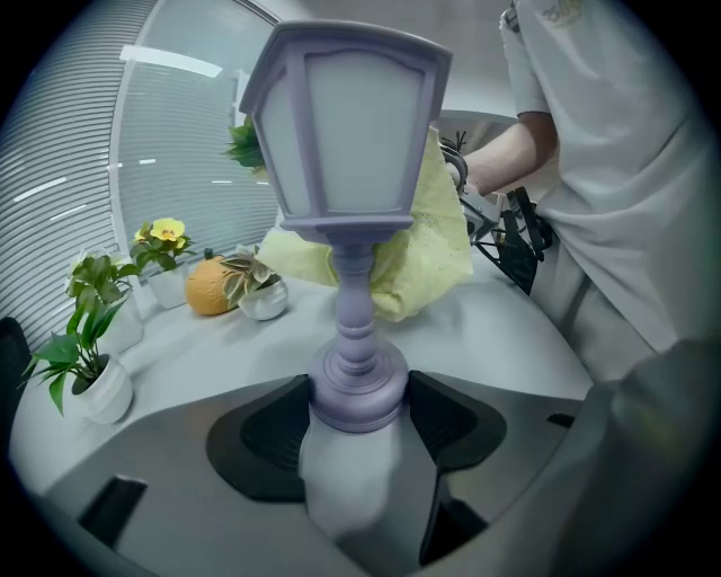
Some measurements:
- Please verify whether the lens is less than 6 cm from the cloth at (425,250).
= No.
- distance camera point (480,186)
I need it in cm.
= 16.6
- What's the 3D distance the cloth at (425,250) to point (480,186) in cm?
= 16.4
- Estimate, in the real 3D scene, the distance from point (219,348) to point (302,321). I need it in cm.
= 9.5
- how far is point (349,406) from point (239,196) in real life
I need it in cm.
= 98.7
- Depth reading at point (320,320) in cm?
= 18.9
- Point (349,406) is how far from the camera in cm?
= 8.0
- How far is point (388,380) from point (320,320) in cm?
= 12.0
